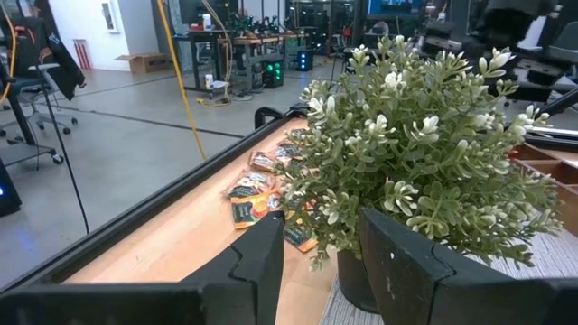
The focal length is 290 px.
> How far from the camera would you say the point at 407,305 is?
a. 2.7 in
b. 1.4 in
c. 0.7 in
a
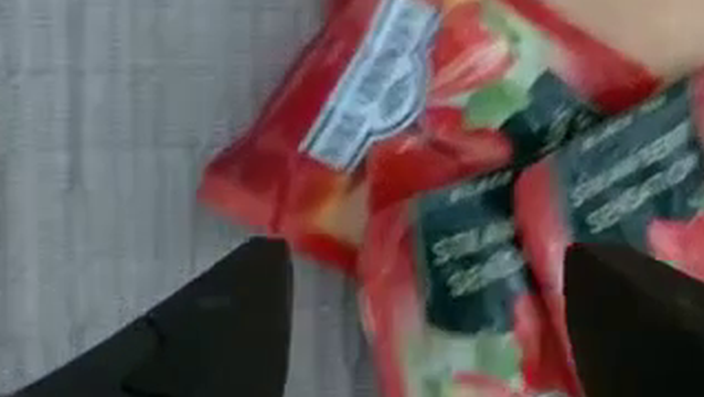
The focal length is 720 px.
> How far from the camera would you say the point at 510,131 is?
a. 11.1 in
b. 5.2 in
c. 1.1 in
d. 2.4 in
b
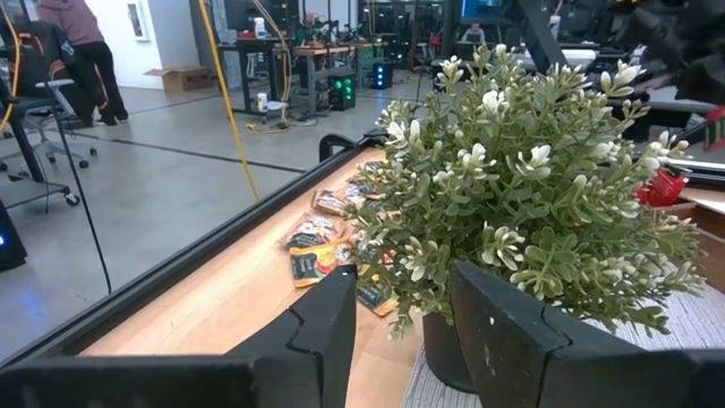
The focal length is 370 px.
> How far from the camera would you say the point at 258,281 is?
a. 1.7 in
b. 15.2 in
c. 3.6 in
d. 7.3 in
b
